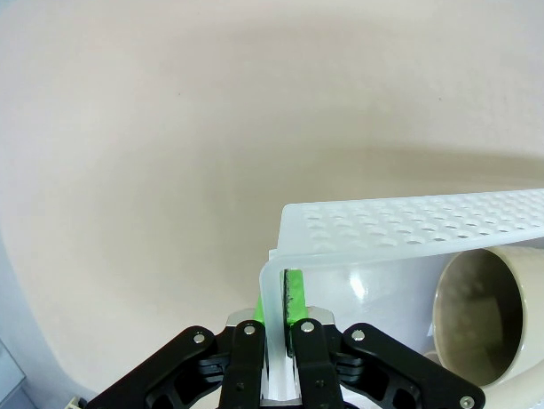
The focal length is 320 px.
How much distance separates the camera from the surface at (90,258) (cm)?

30.6

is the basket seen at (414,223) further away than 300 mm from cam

Nope

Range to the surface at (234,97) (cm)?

21.8

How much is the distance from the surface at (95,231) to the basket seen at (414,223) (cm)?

29.0

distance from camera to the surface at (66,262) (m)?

0.321

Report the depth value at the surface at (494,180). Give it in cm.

19.6

